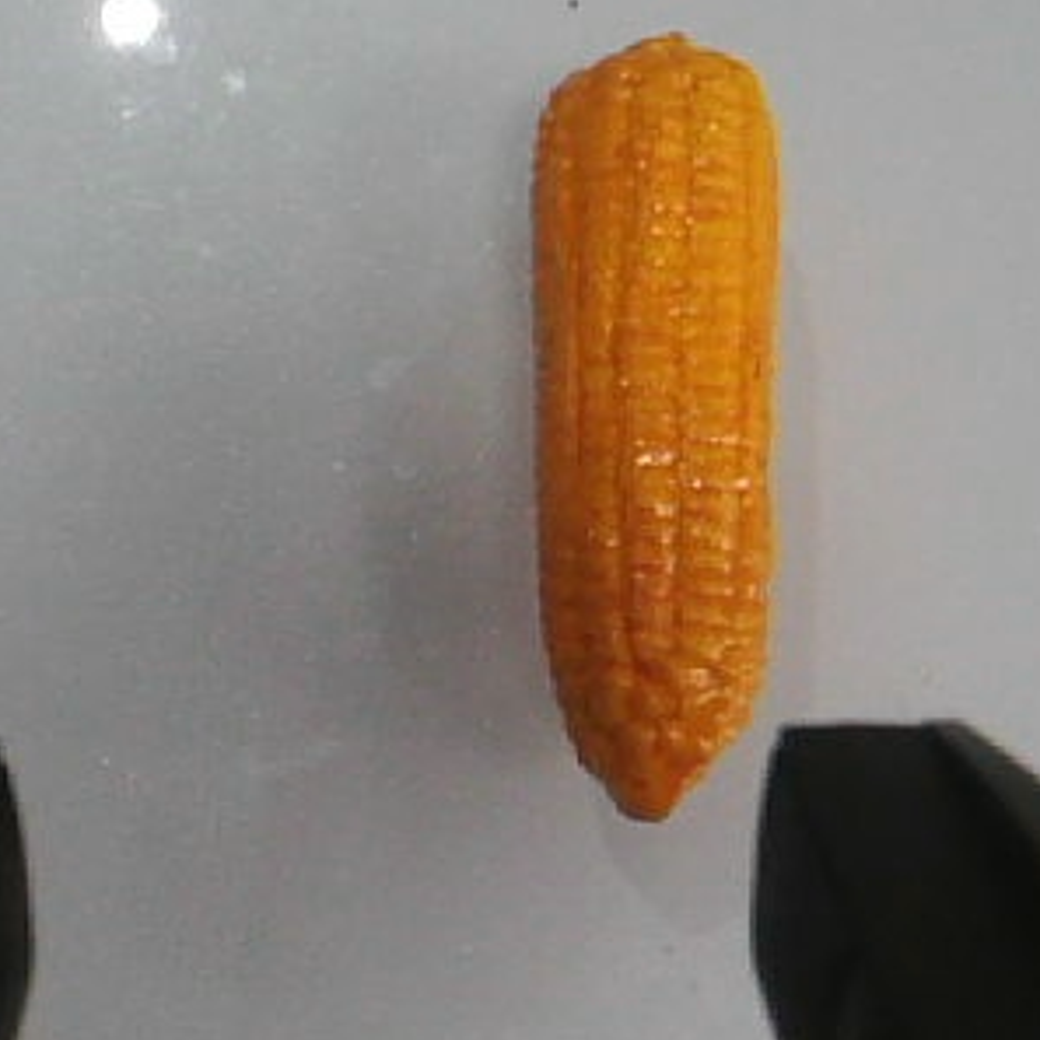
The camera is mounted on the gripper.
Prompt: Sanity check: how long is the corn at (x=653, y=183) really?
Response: 13.4 cm, roughly.

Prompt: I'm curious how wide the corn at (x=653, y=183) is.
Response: Somewhere near 3.8 cm.

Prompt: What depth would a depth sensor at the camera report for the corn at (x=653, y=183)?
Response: Around 29.4 cm.

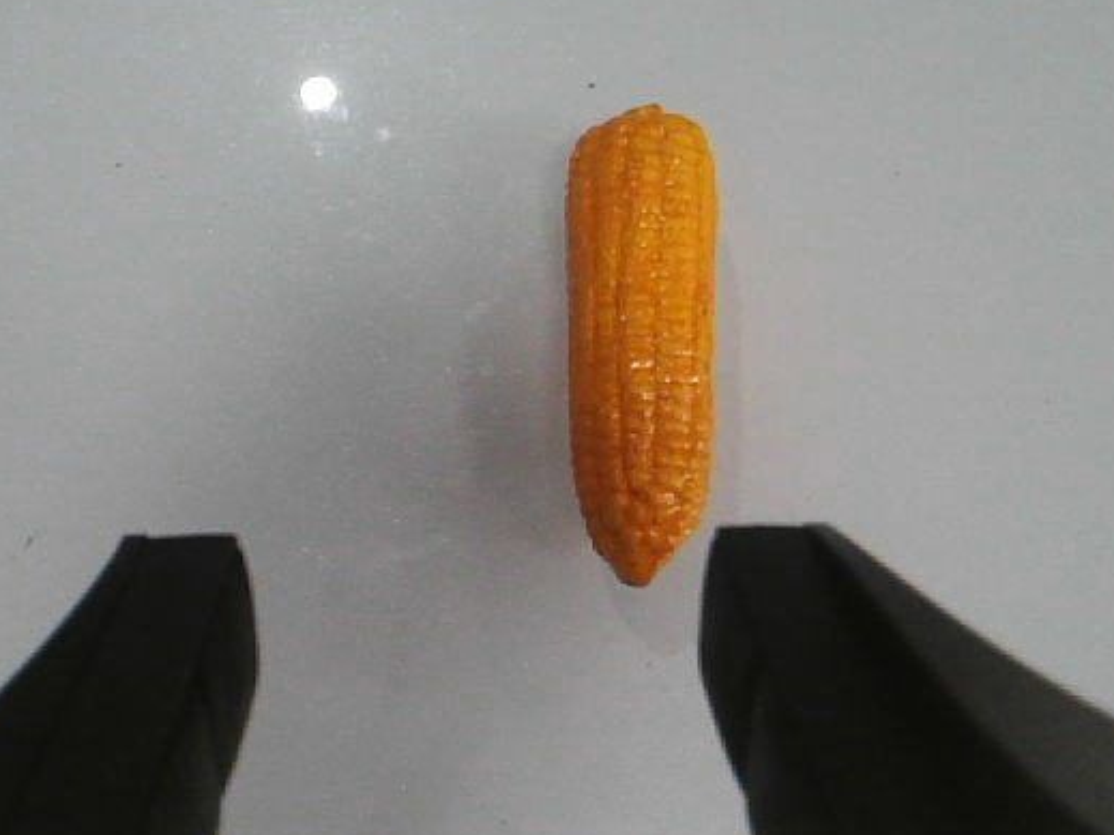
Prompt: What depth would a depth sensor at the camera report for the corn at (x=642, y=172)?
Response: Around 29.6 cm.

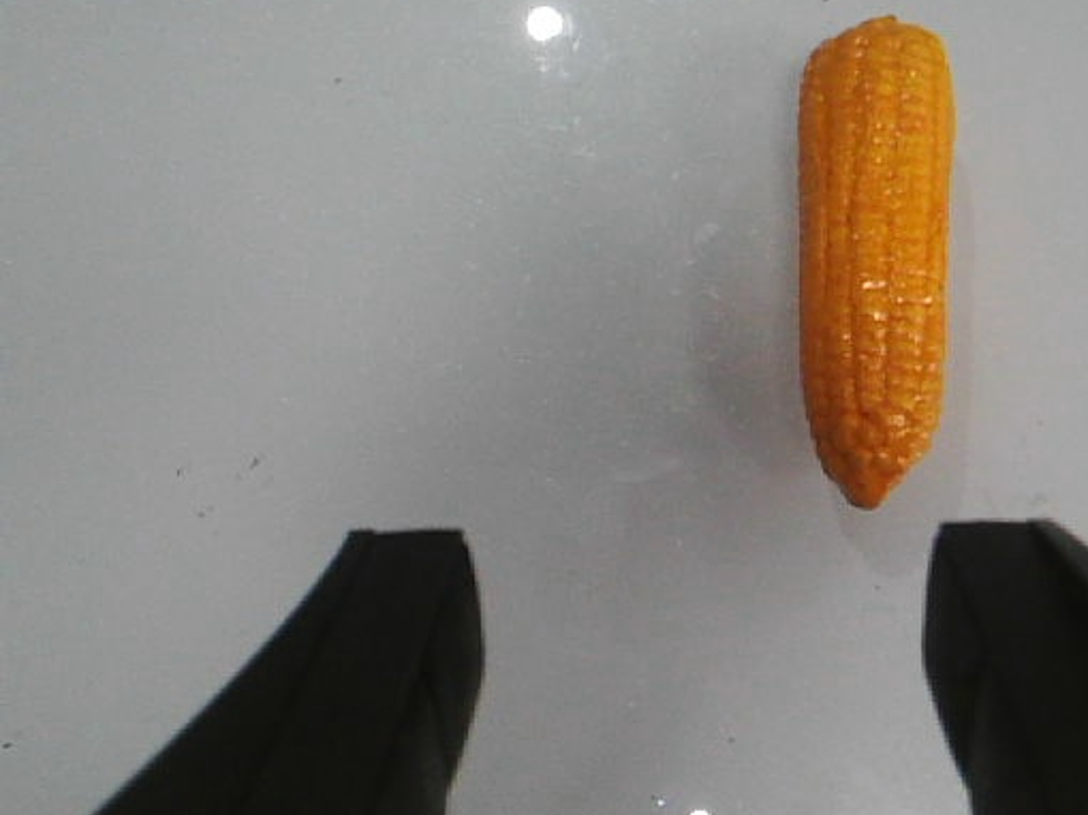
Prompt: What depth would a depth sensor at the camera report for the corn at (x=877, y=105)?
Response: Around 28.5 cm.

